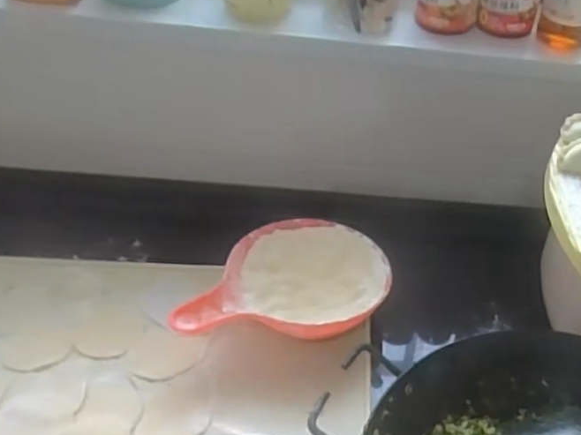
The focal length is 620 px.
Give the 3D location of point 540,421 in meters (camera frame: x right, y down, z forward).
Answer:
(0.234, 0.191, 0.532)

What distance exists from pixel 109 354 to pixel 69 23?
364mm

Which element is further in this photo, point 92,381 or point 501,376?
point 92,381

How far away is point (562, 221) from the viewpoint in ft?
1.643

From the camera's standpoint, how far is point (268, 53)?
0.818 metres

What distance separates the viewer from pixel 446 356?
1.795 ft

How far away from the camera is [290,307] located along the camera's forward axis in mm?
700

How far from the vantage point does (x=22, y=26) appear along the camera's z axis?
2.555 feet

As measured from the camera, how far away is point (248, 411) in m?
0.612

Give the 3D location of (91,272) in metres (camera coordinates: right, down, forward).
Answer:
(-0.222, 0.069, 0.774)

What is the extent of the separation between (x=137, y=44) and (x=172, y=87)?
0.063 meters

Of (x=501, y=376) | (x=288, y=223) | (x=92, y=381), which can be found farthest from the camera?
(x=288, y=223)

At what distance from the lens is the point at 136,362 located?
2.173ft

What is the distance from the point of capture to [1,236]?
1225 millimetres

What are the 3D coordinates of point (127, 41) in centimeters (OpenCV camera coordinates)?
(-17.6, -19.4, 79.7)

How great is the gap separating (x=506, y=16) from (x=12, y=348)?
62.7 centimetres

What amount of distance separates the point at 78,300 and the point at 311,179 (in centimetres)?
32.8

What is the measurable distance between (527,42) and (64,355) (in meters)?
0.605

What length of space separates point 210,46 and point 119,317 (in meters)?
0.338

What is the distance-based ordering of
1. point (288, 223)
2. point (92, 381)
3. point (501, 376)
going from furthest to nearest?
1. point (288, 223)
2. point (92, 381)
3. point (501, 376)

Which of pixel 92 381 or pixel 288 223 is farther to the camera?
pixel 288 223

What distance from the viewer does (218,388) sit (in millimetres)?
630
